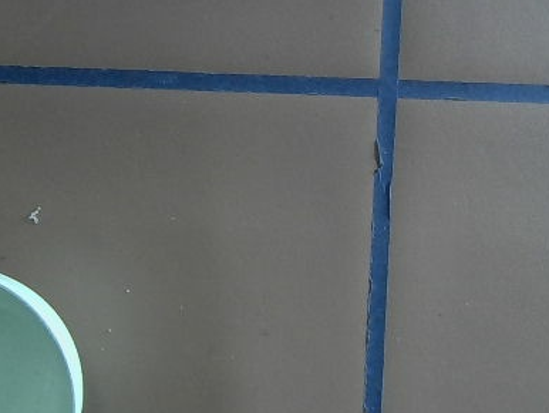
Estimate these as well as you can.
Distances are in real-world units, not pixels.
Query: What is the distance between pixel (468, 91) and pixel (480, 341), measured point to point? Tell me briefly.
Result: Straight-line distance, pixel (468, 91) to pixel (480, 341): 13.9 cm.
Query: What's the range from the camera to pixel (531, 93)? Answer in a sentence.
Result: Pixel (531, 93) appears at a camera distance of 35.6 cm.
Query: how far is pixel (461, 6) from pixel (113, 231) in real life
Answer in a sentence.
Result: The actual distance between pixel (113, 231) and pixel (461, 6) is close to 22.8 cm.
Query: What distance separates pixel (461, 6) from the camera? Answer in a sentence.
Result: The range from the camera to pixel (461, 6) is 35.3 cm.
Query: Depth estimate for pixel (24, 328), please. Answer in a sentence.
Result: The camera is separated from pixel (24, 328) by 36.3 cm.
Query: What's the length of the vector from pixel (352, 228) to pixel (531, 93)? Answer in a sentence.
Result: A straight line from pixel (352, 228) to pixel (531, 93) would be 12.3 cm long.
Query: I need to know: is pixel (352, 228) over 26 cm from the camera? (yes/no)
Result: Yes
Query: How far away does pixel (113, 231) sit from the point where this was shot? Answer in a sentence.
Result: The picture puts pixel (113, 231) at a depth of 36.9 cm.
